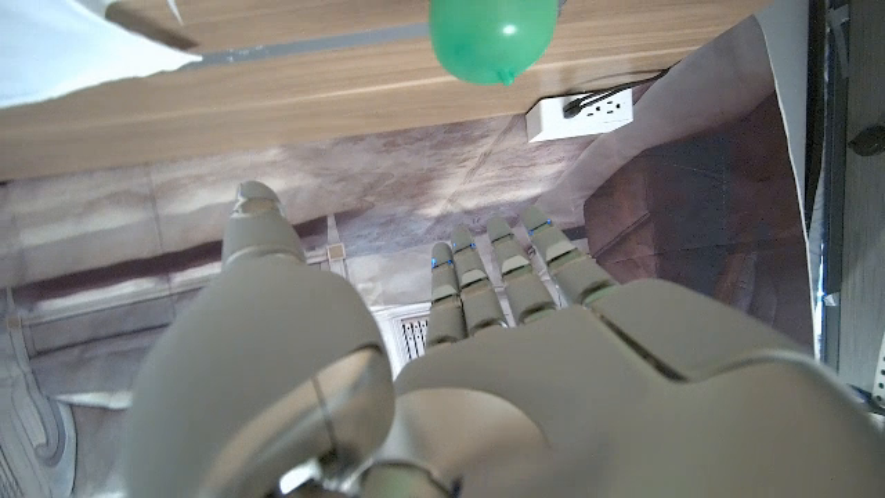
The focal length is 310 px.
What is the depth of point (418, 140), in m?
0.528
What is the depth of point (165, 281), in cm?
54.0
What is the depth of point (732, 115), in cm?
51.4
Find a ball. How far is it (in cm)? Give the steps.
Location: (494, 33)
Edge pixels: (432, 42), (549, 42)
Size in the image = 549 - 432 = 117 px
Actual size ≈ 6.4 cm
Depth = focal length × actual size / size in the image = 310 × 6.4 / 117 = 17.0 cm
